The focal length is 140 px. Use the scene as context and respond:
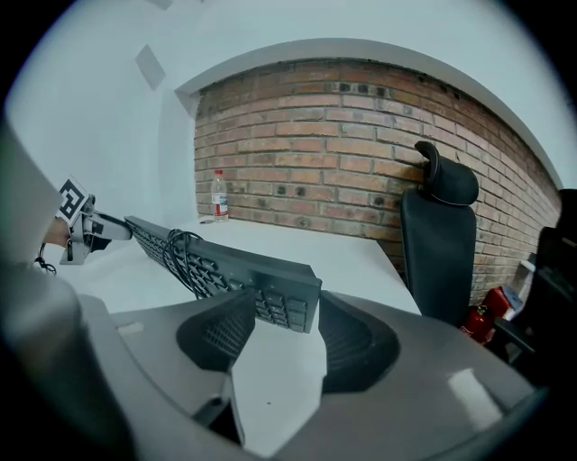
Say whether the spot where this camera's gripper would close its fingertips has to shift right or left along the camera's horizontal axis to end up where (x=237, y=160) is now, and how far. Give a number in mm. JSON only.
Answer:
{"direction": "left", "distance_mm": 214}

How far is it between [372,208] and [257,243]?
0.417 m

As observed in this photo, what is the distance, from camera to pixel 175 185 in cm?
54.7

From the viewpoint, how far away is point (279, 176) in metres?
0.510

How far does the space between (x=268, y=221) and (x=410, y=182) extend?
57.5 cm

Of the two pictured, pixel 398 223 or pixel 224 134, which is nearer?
pixel 398 223

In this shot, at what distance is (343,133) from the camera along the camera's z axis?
40.1 cm

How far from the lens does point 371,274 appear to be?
0.278 meters

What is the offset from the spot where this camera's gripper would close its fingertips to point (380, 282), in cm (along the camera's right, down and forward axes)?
(20.7, 6.8, 14.5)

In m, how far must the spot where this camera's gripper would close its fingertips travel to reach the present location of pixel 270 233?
0.382

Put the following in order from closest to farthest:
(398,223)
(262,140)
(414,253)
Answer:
1. (414,253)
2. (398,223)
3. (262,140)

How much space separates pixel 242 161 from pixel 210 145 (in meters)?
0.216

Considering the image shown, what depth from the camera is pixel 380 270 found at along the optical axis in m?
0.291

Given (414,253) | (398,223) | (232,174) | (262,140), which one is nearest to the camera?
(414,253)

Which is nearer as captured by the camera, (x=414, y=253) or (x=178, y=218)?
(x=414, y=253)

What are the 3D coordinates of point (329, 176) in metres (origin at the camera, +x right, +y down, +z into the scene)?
(0.145, -0.181, 0.458)

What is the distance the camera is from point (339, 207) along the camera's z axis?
480mm

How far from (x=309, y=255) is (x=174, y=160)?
745 mm

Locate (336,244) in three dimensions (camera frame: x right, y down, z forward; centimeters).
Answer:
(15.6, 5.8, 42.7)

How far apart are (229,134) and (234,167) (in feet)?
0.509

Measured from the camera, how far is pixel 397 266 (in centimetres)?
47.1

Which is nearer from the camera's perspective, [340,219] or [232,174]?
[340,219]

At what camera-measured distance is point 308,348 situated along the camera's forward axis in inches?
5.27

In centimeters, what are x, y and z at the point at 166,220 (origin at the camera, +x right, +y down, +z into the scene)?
(-59.7, -3.2, 53.5)

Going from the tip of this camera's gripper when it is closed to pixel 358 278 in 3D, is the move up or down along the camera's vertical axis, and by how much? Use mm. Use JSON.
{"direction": "down", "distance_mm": 60}

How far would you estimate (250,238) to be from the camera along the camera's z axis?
17.24 inches

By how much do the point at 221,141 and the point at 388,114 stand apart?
687 millimetres
